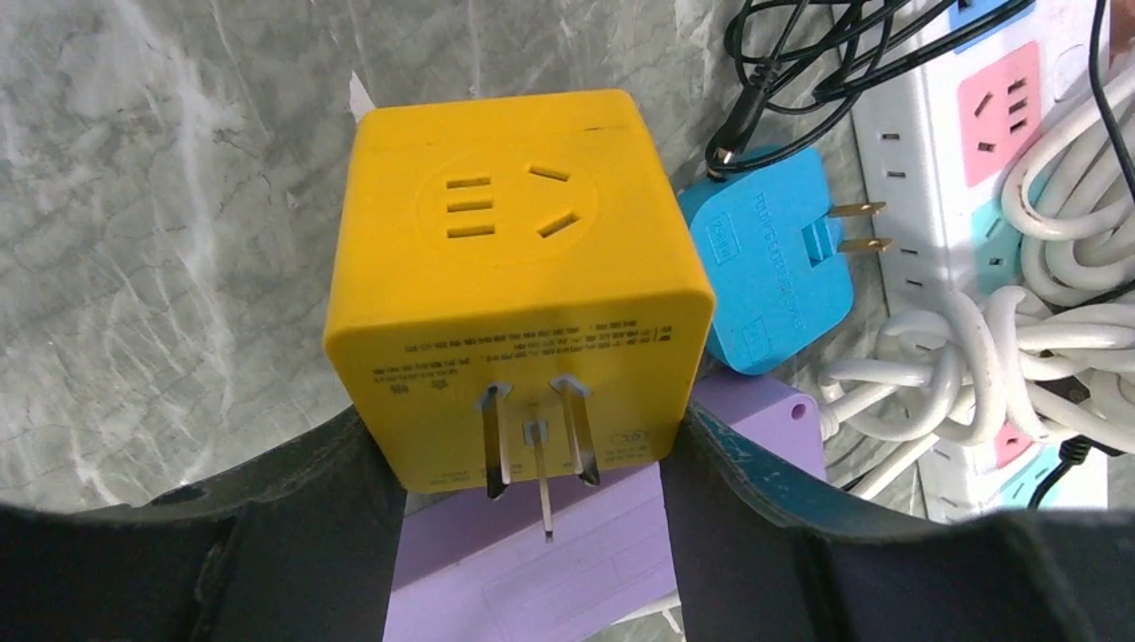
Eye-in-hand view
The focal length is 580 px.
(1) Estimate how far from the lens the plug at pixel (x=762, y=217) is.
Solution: 17.4 centimetres.
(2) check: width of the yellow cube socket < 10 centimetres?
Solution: Yes.
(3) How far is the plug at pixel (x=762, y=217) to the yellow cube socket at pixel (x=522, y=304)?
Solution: 11.6 centimetres.
